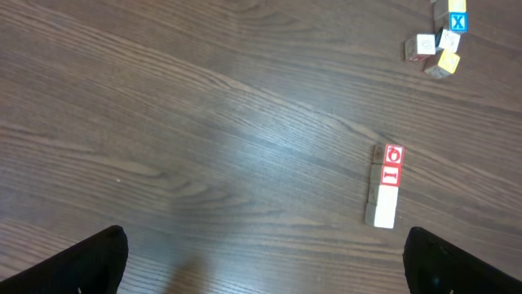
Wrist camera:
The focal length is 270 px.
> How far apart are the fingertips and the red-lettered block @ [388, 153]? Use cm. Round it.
35 cm
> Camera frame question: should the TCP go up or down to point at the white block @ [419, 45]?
up
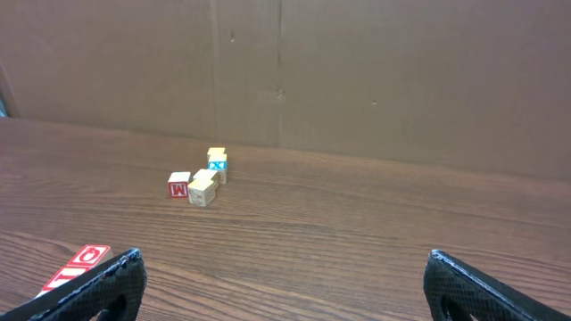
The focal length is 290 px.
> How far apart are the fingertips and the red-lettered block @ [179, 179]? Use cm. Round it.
39 cm
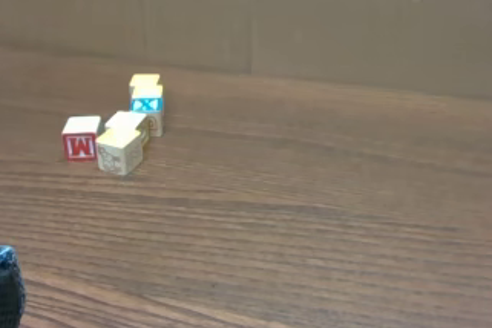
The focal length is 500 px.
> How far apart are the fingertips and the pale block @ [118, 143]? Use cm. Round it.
36 cm
